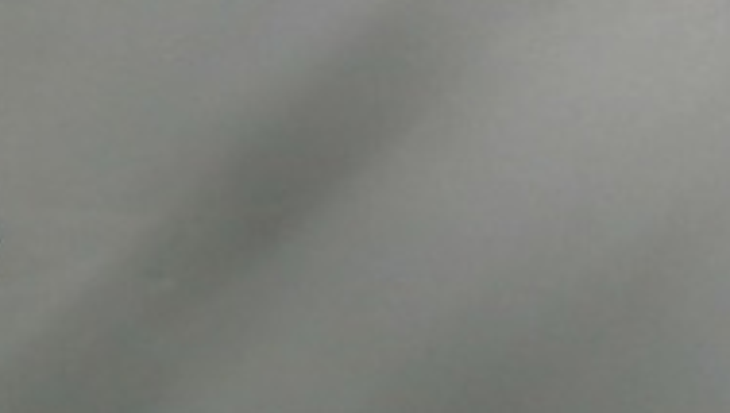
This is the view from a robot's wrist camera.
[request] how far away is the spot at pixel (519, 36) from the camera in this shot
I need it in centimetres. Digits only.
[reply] 16.4
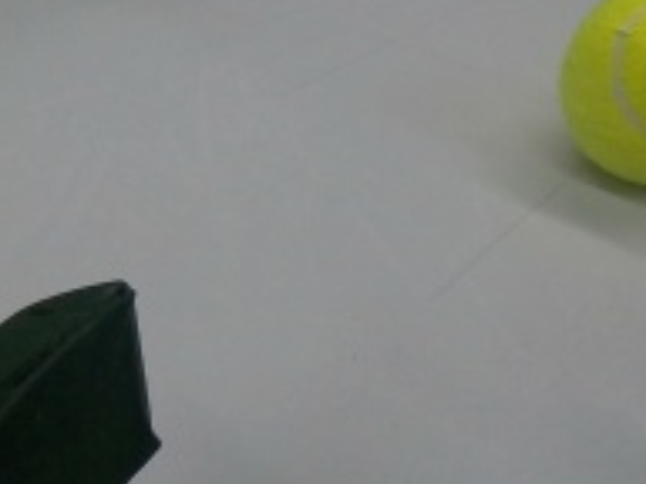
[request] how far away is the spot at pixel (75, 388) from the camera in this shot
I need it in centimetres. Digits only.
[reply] 7.7
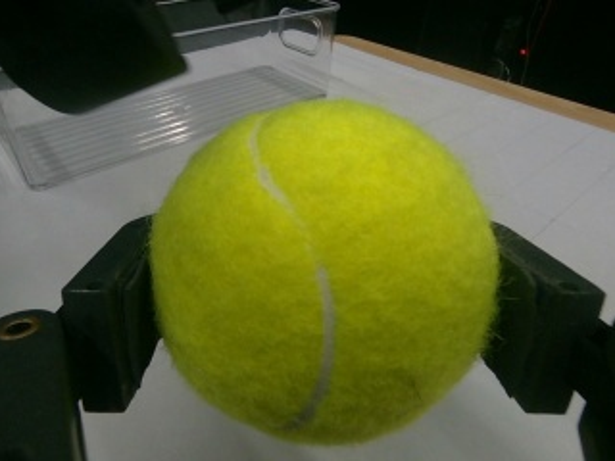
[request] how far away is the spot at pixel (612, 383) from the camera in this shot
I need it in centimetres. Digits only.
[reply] 6.4
